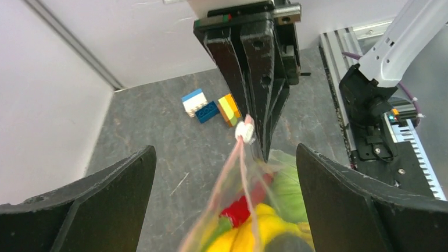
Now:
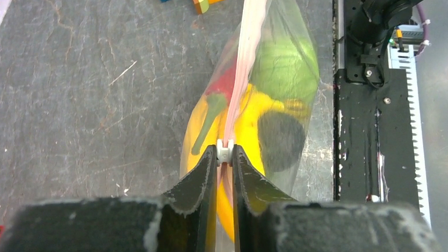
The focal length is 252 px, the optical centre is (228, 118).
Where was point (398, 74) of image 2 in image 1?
[405, 146]
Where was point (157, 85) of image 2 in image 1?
[207, 189]
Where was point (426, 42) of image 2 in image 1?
[420, 115]
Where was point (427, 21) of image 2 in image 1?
[415, 99]
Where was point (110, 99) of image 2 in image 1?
[172, 207]
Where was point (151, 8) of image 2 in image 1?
[194, 129]
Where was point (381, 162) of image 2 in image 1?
hidden
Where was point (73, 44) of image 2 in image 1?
hidden
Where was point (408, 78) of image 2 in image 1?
[415, 148]
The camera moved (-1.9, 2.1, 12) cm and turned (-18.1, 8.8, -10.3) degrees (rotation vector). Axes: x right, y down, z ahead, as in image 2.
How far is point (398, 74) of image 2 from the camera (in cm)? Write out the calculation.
Match in image 1: (405, 146)
Lens distortion: small
With the camera's turn undone = (405, 146) rotated by (18.1, -8.8, 10.3) degrees = (352, 92)
Shift in x = 352 - 398 = -46 px
Pixels from centre = 352 - 228 = 124 px
Depth = (focal length * move right - pixels from centre * move ahead) / shift = (252 * (-1.9) - 124 * 12) / (-46) = (-478.8 - 1488) / (-46) = -1966.8 / (-46) = 42.8 cm
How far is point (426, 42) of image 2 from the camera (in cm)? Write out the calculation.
Match in image 1: (420, 115)
Lens distortion: small
With the camera's turn undone = (420, 115) rotated by (18.1, -8.8, 10.3) degrees = (374, 67)
Shift in x = 374 - 426 = -52 px
Pixels from centre = 374 - 228 = 146 px
Depth = (focal length * move right - pixels from centre * move ahead) / shift = (252 * (-1.9) - 146 * 12) / (-52) = (-478.8 - 1752) / (-52) = -2230.8 / (-52) = 42.9 cm
